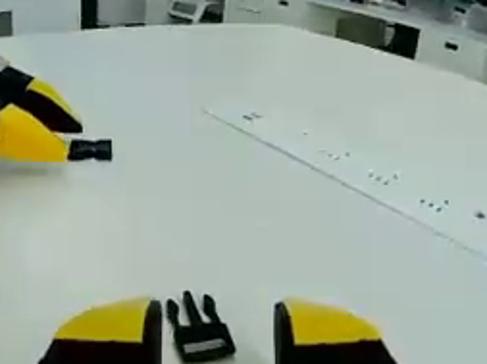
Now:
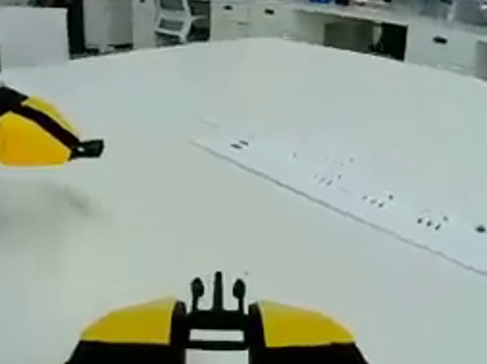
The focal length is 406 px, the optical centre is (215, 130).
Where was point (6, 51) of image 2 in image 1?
[19, 19]
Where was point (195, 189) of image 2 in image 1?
[204, 156]
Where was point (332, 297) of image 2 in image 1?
[333, 265]
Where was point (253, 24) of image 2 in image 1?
[266, 13]
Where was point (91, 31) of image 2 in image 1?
[104, 8]
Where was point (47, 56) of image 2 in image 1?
[58, 27]
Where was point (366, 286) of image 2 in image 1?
[367, 258]
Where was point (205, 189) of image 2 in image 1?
[213, 157]
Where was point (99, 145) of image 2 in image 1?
moved
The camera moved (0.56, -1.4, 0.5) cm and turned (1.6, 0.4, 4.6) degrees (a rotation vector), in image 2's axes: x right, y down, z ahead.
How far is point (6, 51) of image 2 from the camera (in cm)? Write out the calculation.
Same point in image 1: (19, 19)
Lens distortion: too large to triangulate
Depth ≈ 183.2 cm
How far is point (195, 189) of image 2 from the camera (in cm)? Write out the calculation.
Same point in image 1: (204, 156)
Lens distortion: small
Without the rotation = (204, 156) rotated by (-1.6, -0.4, -4.6) degrees = (204, 168)
Disparity in y = 168 - 189 = -21 px
Pixels from centre = 168 - 130 = 38 px
Depth = (focal length * move down - pixels from centre * move ahead) / disparity = (406 * (-1.4) - 38 * 0.5) / (-21) = (-568.4 - 19) / (-21) = -587.4 / (-21) = 28.0 cm
